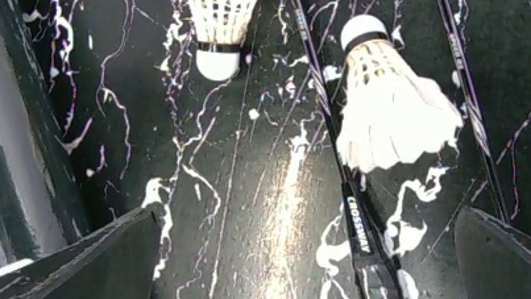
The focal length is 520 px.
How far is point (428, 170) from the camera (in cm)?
29.9
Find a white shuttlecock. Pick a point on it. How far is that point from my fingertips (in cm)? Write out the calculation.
Where the fingertips would meet: at (308, 224), depth: about 14.9 cm
White shuttlecock: at (398, 117), depth: about 27.6 cm
Forward = object depth - fingertip depth = 27.6 - 14.9 = 12.7 cm
Right of the fingertips: about 4.7 cm
Down from the fingertips: about -4.0 cm
Total distance = sqrt(forward^2 + right^2 + down^2) = sqrt(12.7^2 + 4.7^2 + (-4.0)^2) = 14.1 cm
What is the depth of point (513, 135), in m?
0.285
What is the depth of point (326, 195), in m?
0.318
